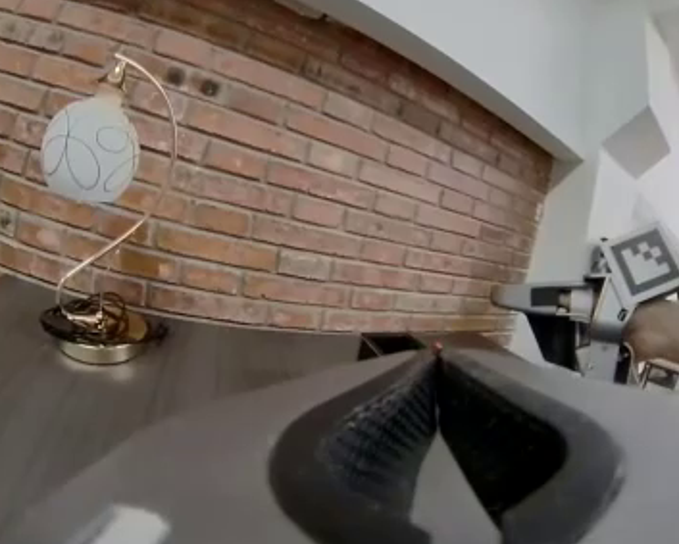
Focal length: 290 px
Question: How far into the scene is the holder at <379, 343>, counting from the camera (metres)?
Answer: around 0.438 m

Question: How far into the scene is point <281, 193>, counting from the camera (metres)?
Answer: around 0.589 m

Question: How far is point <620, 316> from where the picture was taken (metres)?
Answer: around 0.172 m

